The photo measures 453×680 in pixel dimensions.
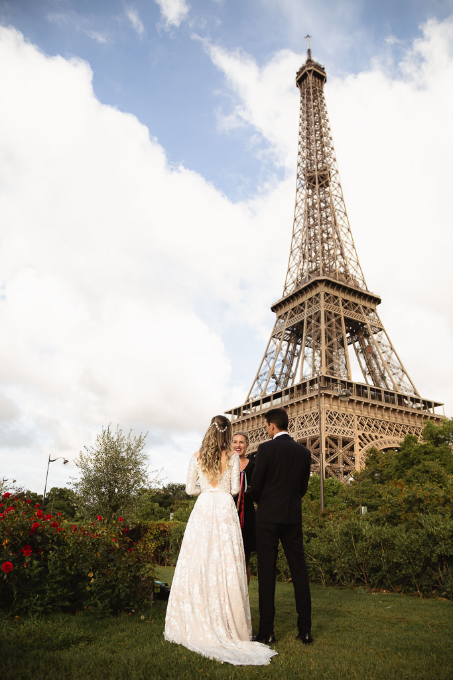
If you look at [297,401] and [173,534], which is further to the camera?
[297,401]

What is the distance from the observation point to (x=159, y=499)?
55406 mm

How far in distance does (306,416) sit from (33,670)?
29.0 metres

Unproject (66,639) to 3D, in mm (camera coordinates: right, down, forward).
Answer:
(-1436, 2691, 4070)

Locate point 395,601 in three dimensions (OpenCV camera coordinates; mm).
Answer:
(2547, 3930, 6820)

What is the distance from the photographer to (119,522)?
6863 millimetres

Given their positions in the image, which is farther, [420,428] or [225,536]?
[420,428]

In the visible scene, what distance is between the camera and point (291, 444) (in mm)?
5070

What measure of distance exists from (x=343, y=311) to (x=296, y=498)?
3327cm

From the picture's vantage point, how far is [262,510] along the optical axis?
493 cm

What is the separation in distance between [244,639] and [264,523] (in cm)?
108

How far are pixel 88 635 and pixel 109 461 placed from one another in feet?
47.0

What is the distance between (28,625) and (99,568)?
5.01ft

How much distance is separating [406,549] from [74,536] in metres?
5.29

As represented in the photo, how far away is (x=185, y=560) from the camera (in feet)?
15.6

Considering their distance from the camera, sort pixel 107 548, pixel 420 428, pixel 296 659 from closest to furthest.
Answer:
pixel 296 659 < pixel 107 548 < pixel 420 428

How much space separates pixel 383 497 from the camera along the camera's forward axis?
14492 millimetres

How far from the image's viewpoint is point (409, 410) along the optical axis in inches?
1355

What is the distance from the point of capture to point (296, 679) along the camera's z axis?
338cm

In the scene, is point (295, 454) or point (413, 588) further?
point (413, 588)

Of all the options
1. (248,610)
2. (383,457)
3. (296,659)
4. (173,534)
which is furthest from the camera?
(383,457)

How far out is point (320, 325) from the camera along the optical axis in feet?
116

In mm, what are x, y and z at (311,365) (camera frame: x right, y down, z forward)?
(6531, 1964, 34844)
